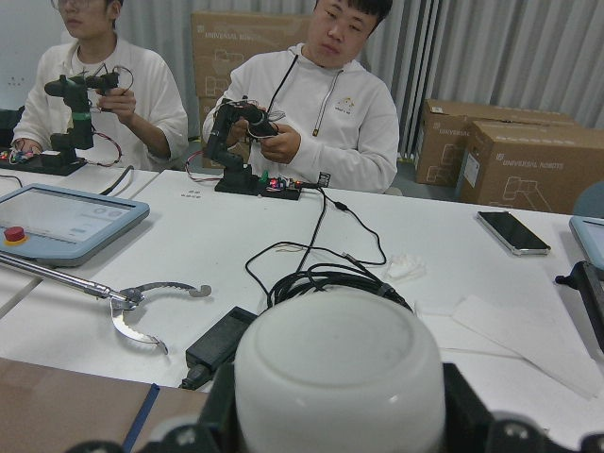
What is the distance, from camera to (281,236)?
2.788 ft

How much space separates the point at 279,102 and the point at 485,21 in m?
1.95

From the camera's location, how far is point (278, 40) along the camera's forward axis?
2433mm

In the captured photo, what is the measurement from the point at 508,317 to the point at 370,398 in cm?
65.8

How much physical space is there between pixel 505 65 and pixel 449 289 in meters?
2.47

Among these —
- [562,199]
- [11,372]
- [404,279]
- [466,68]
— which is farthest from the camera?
[466,68]

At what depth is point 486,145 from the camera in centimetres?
225.4

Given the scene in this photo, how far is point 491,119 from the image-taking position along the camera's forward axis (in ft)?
8.30

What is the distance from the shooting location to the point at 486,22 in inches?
102.59

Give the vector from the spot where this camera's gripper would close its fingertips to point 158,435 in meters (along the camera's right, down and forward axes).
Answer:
(-0.148, 0.134, 0.239)

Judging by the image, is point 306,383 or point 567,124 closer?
point 306,383

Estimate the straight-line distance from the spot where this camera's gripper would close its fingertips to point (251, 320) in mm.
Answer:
458

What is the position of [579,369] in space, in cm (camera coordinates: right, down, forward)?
(37.5, 20.1, 59.7)

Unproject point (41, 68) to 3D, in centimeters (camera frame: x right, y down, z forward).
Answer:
(-85.5, -50.1, 139.9)

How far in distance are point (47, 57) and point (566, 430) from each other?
1632 millimetres

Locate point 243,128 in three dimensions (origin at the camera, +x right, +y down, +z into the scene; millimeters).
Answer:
(-160, -240, 1103)

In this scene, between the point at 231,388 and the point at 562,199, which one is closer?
the point at 231,388

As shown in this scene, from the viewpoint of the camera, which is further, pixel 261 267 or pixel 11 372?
pixel 261 267

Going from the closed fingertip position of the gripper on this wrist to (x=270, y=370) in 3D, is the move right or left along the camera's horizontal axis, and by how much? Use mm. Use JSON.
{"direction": "left", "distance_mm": 21}

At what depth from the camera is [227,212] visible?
0.92 metres

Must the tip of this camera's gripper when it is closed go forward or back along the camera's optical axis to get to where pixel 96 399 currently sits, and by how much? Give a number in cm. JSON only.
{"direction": "forward", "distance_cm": 26.8}

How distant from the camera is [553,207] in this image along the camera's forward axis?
2.36m

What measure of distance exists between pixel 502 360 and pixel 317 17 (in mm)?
967

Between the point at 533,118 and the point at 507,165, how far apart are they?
590 millimetres

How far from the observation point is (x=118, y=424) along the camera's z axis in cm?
40.7

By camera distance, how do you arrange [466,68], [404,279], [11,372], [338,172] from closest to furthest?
[11,372] < [404,279] < [338,172] < [466,68]

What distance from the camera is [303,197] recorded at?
3.277 feet
